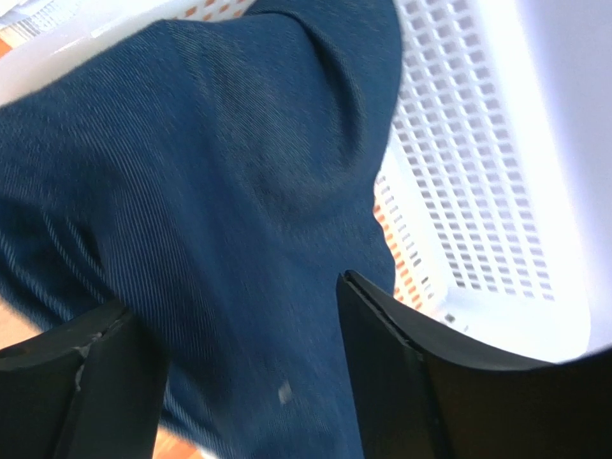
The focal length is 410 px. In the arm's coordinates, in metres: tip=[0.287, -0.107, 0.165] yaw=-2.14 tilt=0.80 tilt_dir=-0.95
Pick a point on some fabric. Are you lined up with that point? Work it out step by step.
Fabric: pixel (160, 187)
Where the gripper would land if lowered straight down: (257, 275)
Error right in the picture ≈ -0.035 m
Error up in the picture ≈ 0.033 m
Picture right, in the arm's axes = (cos(yaw), sin(yaw)) = (cos(-2.14), sin(-2.14)) = (-0.539, -0.842)
Picture up, in the arm's axes = (-sin(yaw), cos(yaw)) = (0.842, -0.539)
Move = error right × picture right + error up × picture up = -0.035 × (-0.539, -0.842) + 0.033 × (0.842, -0.539) = (0.047, 0.012) m
New position = tip + move = (0.287, -0.107) + (0.047, 0.012) = (0.334, -0.095) m
Distance to move = √(0.047² + 0.012²) = 0.049 m
Lined up (within 0.02 m)? 0.049 ≥ 0.02, so no
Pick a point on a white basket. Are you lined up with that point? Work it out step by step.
White basket: pixel (495, 195)
Where the gripper would land if lowered straight down: (257, 275)
Error right in the picture ≈ 0.209 m
Error up in the picture ≈ 0.016 m
Picture right, in the arm's axes = (cos(yaw), sin(yaw)) = (cos(-2.14), sin(-2.14)) = (-0.539, -0.842)
Picture up, in the arm's axes = (-sin(yaw), cos(yaw)) = (0.842, -0.539)
Move = error right × picture right + error up × picture up = 0.209 × (-0.539, -0.842) + 0.016 × (0.842, -0.539) = (-0.099, -0.185) m
New position = tip + move = (0.287, -0.107) + (-0.099, -0.185) = (0.188, -0.292) m
Distance to move = √((-0.099)² + (-0.185)²) = 0.210 m
Lined up (within 0.02 m)? 0.210 ≥ 0.02, so no
